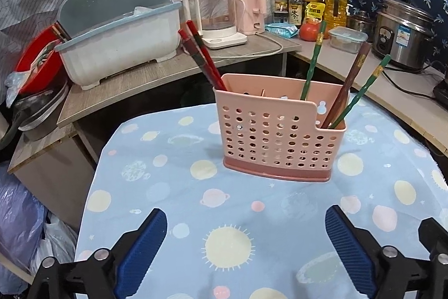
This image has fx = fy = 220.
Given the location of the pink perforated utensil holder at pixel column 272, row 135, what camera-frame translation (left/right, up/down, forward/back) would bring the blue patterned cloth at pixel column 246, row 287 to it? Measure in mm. right: 35, up: 186, forward: 74
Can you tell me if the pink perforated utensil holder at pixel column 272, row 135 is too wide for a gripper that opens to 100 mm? yes
